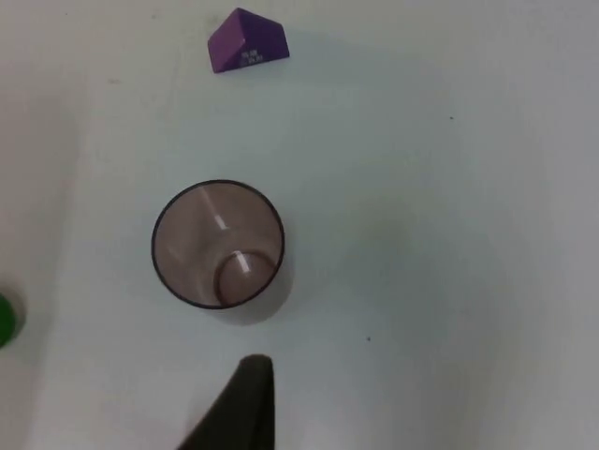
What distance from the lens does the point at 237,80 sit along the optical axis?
43.6 centimetres

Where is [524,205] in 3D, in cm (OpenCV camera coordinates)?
(15.5, -2.4, 39.5)

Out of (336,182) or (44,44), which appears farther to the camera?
(44,44)

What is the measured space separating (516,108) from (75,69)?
33.4 cm

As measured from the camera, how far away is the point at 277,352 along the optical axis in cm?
37.5

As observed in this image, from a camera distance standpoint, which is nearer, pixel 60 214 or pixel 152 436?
pixel 152 436

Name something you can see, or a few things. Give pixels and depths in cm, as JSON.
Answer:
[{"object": "block", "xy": [248, 39], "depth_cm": 41.6}]

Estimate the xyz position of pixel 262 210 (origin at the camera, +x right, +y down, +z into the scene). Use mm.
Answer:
(-20, -17, 314)

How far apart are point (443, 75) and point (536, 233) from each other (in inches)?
5.36

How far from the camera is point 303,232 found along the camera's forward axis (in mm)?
398

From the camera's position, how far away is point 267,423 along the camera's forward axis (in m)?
0.095

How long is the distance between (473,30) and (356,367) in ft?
0.885

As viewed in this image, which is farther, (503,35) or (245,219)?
(503,35)

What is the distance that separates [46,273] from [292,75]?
0.750ft

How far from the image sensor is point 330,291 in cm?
38.5

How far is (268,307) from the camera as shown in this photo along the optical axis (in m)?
0.349

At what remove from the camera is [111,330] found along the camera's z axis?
385mm

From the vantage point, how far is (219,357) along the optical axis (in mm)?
376
